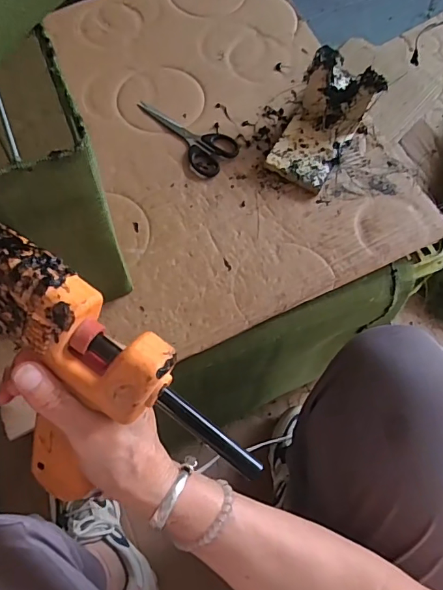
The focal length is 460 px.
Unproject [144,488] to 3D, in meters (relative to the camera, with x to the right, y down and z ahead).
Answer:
(-0.047, 0.118, 0.279)

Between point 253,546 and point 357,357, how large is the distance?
174mm

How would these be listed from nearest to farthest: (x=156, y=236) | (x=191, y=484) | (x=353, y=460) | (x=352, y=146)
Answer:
(x=191, y=484) → (x=353, y=460) → (x=156, y=236) → (x=352, y=146)

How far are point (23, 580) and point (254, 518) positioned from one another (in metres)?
0.18

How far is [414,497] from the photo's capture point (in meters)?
0.35

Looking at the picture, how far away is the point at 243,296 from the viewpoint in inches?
20.73

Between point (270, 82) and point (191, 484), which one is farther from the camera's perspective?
point (270, 82)

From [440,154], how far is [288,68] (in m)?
0.53

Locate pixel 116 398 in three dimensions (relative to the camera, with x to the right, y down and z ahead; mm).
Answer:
(-55, 54, 240)

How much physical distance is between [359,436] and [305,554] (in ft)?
0.35

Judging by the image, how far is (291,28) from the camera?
695 mm

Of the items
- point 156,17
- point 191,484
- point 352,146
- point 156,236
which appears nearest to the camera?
point 191,484

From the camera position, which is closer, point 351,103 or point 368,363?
point 368,363

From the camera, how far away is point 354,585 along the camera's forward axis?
0.30 m

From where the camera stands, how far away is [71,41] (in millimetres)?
664

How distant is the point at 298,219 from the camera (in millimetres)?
567

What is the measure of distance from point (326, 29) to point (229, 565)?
4.102ft

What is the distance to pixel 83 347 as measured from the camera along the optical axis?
25.0cm

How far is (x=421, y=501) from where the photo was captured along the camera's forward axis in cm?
35.2

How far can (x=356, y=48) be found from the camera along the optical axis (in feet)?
3.75

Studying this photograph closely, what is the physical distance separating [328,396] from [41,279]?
0.27 m

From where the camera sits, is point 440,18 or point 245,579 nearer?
point 245,579

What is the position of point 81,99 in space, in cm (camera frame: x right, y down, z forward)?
(-19.2, -26.8, 62.7)
